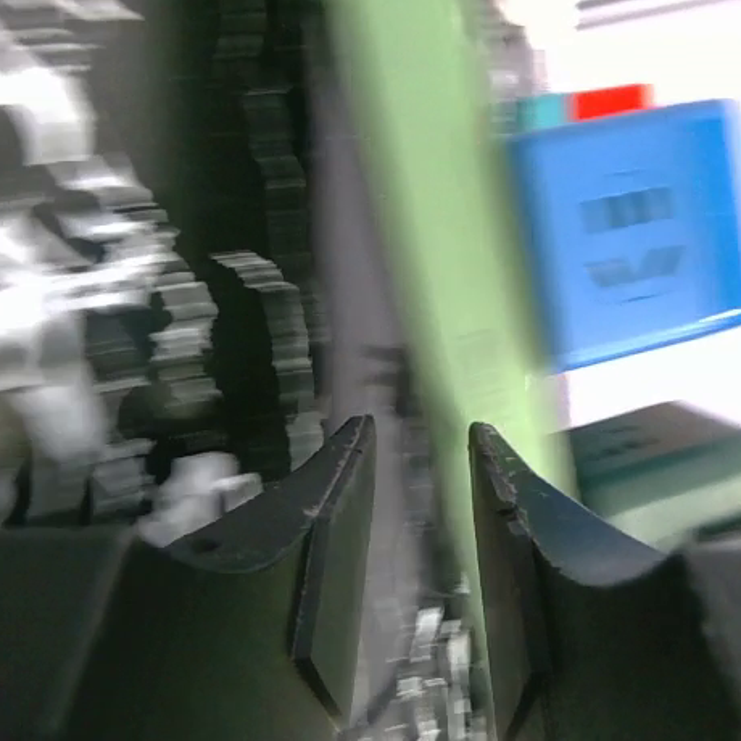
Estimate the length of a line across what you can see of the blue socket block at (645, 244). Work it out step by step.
Real size: about 5.8 cm
Edges: (619, 117), (666, 345)
Size in pixels = sqrt((666 - 619)^2 + (345 - 117)^2) = 233 px
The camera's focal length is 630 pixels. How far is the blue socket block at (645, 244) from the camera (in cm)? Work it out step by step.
Depth = focal length * real size / size in pixels = 630 * 5.8 / 233 = 15.7 cm
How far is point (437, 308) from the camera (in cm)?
14.7
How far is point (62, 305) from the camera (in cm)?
9.7
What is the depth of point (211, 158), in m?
0.13
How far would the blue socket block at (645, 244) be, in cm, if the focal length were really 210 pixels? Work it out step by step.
Depth = focal length * real size / size in pixels = 210 * 5.8 / 233 = 5.2 cm
